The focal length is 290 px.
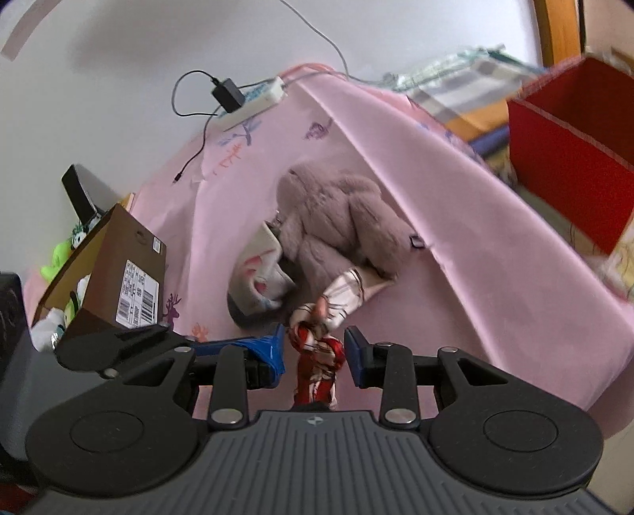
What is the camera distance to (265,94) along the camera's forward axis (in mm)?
521

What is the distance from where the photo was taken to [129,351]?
14.6cm

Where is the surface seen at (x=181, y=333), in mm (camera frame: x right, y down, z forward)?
(-147, 82, 291)

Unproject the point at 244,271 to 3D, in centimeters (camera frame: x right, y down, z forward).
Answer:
(-5.7, 1.0, 22.9)

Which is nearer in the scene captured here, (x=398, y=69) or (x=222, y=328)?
(x=222, y=328)

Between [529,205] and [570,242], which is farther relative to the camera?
[529,205]

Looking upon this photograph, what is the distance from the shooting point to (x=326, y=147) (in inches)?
14.00

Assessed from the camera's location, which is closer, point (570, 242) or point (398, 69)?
point (570, 242)

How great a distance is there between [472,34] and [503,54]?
0.310 metres

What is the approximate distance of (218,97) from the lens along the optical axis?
513mm

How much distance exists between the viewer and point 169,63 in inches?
20.06

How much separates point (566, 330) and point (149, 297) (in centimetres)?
41.3

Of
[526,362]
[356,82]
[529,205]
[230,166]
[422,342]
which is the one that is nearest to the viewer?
[526,362]

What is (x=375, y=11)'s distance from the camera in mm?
549

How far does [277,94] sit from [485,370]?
59.6 centimetres

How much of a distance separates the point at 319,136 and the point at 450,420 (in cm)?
38.9

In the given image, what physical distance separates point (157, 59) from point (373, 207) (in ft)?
2.119

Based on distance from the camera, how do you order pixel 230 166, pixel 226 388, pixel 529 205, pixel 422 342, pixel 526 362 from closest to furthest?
1. pixel 226 388
2. pixel 526 362
3. pixel 422 342
4. pixel 529 205
5. pixel 230 166

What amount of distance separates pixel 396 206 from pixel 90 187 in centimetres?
80.3

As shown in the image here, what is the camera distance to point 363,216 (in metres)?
0.218

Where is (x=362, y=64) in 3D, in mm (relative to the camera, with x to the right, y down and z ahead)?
(122, -511, 653)

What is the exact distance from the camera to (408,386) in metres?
0.067

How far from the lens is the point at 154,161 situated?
25.99 inches
